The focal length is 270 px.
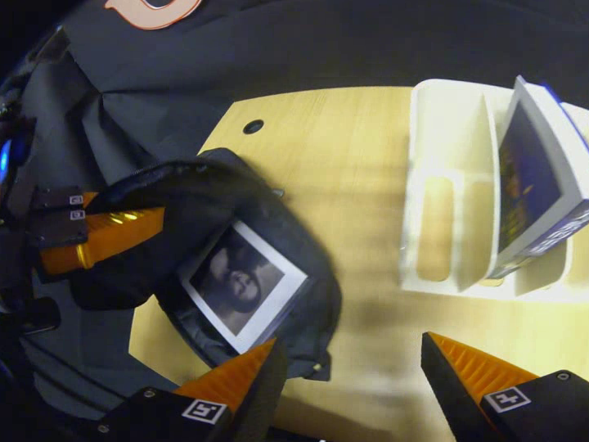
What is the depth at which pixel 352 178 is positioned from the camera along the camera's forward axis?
418 mm

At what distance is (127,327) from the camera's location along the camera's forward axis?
0.62m

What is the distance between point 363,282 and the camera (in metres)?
0.33

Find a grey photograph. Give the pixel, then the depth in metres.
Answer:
(243,284), 0.361 metres

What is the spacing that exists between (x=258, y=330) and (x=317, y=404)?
0.481ft

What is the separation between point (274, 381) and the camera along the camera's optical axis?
0.11 meters

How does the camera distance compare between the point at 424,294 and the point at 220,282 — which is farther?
the point at 220,282

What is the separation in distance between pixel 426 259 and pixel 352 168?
0.21 meters

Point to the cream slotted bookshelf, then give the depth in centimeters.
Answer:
(453, 204), 32.3 centimeters

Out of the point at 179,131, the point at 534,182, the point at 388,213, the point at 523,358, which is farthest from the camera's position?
the point at 179,131

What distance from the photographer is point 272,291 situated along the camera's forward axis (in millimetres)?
339

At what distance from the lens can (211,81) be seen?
0.57m

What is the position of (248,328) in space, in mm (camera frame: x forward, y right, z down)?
(331, -69, 165)

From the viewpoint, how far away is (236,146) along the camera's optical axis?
23.00 inches

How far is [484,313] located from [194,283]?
0.43 metres

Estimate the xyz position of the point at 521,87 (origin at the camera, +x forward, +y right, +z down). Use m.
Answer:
(0.141, 0.196, -0.147)

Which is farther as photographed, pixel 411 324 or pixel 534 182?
pixel 411 324

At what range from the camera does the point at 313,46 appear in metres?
0.42

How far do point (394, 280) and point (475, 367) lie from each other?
246mm

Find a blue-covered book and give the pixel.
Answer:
(544, 178)
